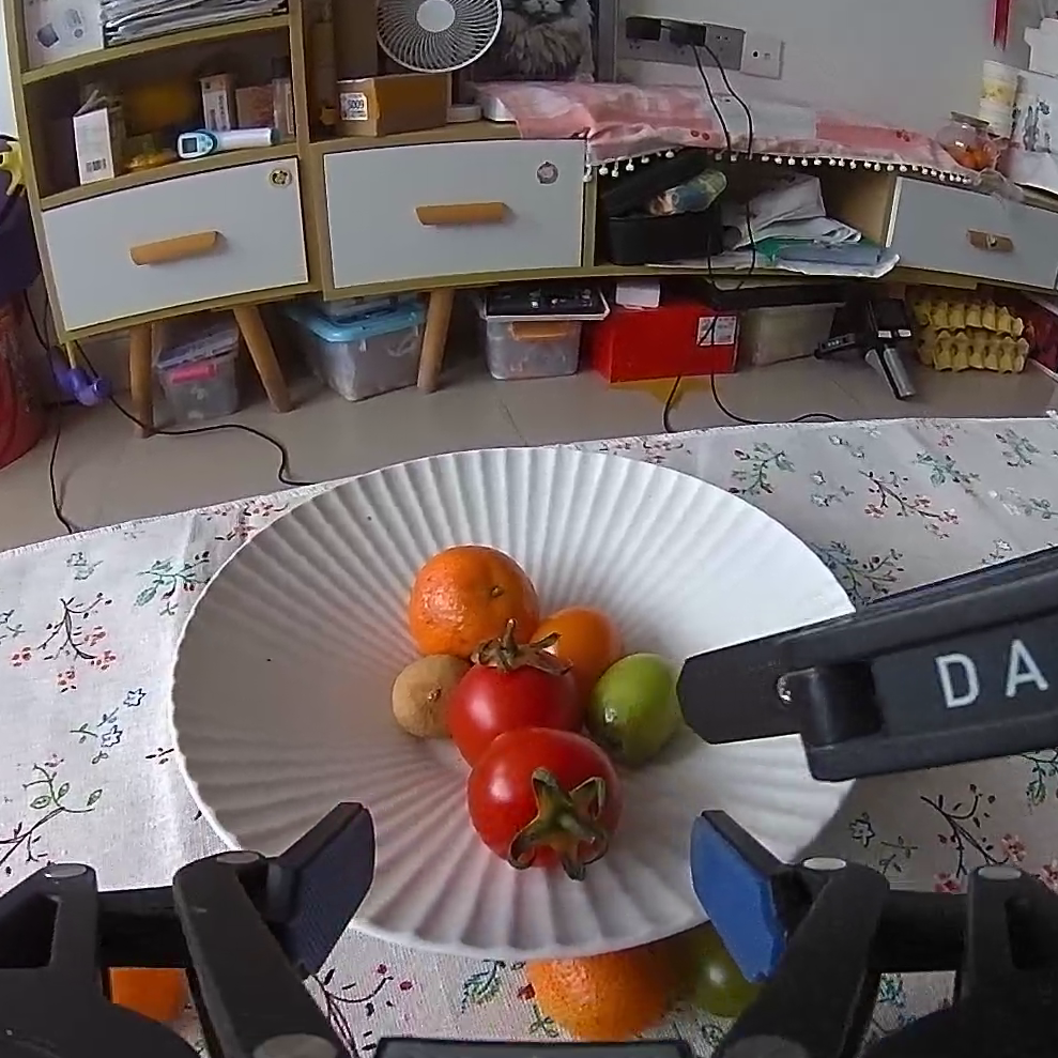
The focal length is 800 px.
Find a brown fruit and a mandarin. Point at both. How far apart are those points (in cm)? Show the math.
Brown fruit: at (429, 695), depth ≈ 23.4 cm
Mandarin: at (472, 599), depth ≈ 24.5 cm
Difference in the image plane ≈ 3.1 cm
Depth difference = 24.5 - 23.4 = 1.1 cm
Straight-line distance = √(difference in the image plane² + depth difference²) = √(3.1² + 1.1²) = 3.3 cm
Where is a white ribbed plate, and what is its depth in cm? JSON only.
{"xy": [301, 658], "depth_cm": 24.9}
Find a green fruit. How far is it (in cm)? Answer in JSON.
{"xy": [713, 979], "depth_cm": 18.0}
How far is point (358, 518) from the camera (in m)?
0.289
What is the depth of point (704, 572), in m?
0.278
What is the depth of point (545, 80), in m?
1.069
